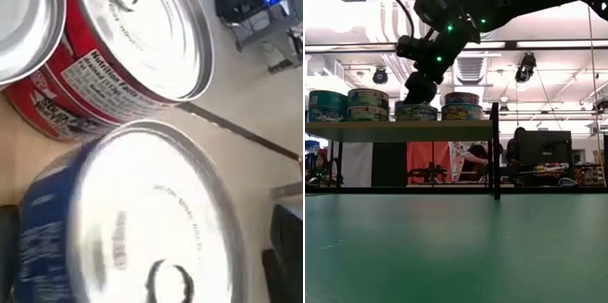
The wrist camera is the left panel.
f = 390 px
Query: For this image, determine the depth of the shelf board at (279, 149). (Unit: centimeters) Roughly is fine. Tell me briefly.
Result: About 315 cm from the camera.
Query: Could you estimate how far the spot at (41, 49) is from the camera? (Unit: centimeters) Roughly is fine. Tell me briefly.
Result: Close to 11 cm.
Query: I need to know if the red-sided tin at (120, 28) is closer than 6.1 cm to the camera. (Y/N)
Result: N.
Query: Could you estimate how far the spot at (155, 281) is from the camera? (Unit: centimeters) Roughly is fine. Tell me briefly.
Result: I'd say 11 cm.
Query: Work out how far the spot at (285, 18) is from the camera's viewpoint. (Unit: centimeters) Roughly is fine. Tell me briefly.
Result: Around 302 cm.
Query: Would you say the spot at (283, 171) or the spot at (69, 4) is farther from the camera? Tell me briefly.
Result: The spot at (283, 171) is further away.
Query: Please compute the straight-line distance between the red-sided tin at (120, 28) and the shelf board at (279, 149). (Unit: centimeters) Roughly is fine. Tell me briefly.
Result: Roughly 316 cm.
